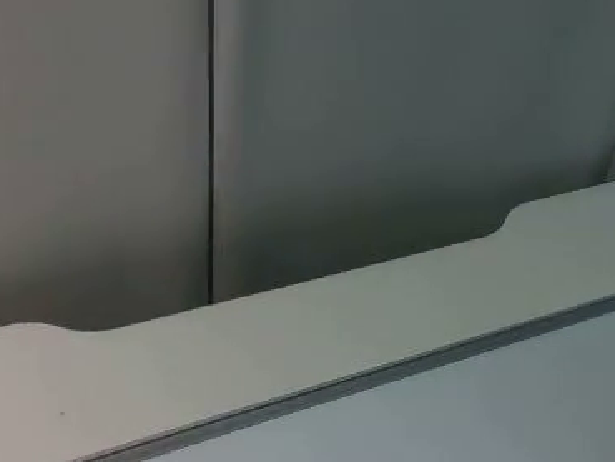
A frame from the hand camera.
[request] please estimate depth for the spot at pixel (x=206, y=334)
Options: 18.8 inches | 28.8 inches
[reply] 28.8 inches
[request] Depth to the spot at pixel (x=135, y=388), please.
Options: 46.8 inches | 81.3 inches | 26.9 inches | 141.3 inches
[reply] 26.9 inches
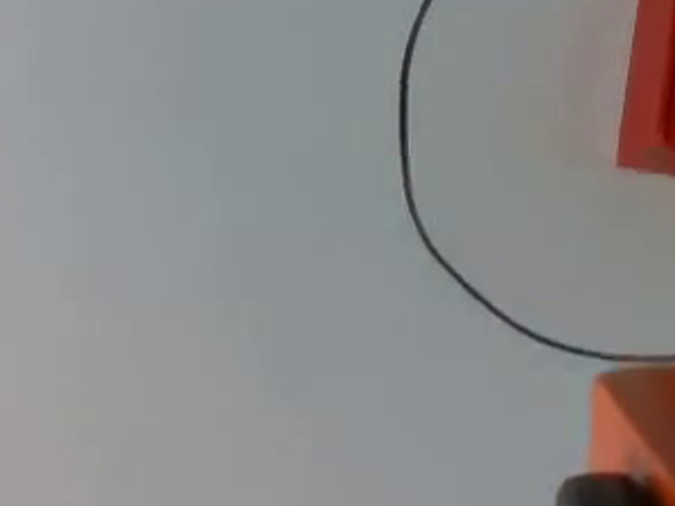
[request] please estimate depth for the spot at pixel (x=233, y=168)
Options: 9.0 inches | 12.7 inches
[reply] 12.7 inches
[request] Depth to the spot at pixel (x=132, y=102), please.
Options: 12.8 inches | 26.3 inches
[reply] 12.8 inches
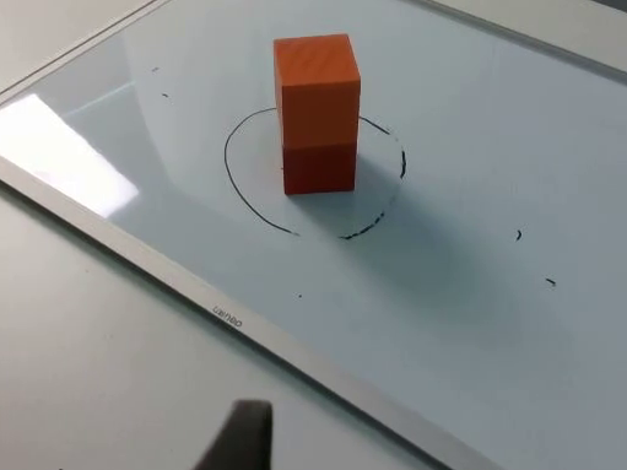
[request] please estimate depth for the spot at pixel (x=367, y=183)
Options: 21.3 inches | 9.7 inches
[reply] 21.3 inches
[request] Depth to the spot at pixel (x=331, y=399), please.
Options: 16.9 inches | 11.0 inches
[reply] 16.9 inches
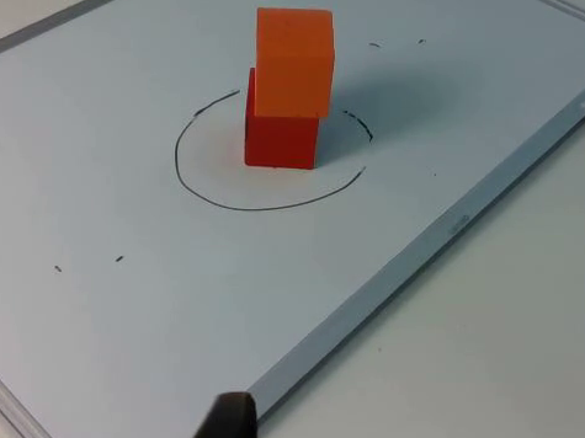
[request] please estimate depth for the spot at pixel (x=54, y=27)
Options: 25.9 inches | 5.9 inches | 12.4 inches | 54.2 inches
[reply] 25.9 inches
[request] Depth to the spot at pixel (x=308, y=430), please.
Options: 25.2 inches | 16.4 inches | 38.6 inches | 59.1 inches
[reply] 16.4 inches
